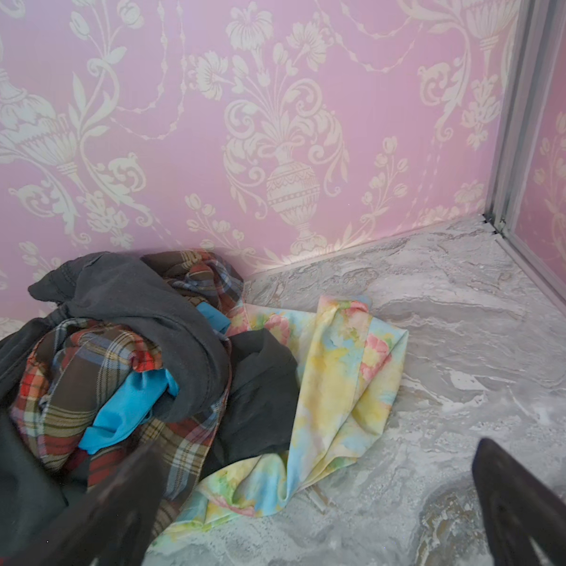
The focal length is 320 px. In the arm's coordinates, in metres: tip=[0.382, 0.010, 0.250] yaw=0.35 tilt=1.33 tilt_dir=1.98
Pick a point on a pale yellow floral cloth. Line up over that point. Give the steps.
Pale yellow floral cloth: at (339, 382)
Going straight down, the gripper lands: below the image
Offset right in the image ~ -0.014 m
Offset up in the image ~ 0.140 m
Image right, in the arm's axes = (cos(yaw), sin(yaw)) = (cos(0.35), sin(0.35)) = (0.939, 0.343)
Image up, in the arm's axes = (-sin(yaw), cos(yaw)) = (-0.343, 0.939)
Move = offset right * image right + offset up * image up = -0.014 * (0.939, 0.343) + 0.140 * (-0.343, 0.939) = (-0.061, 0.127) m
New position = tip + move = (0.382, 0.010) + (-0.061, 0.127) = (0.321, 0.137) m
Length of the move = sqrt((-0.061)**2 + 0.127**2) = 0.141 m
Lined up already (within 0.02 m)? 0.141 >= 0.02, so no
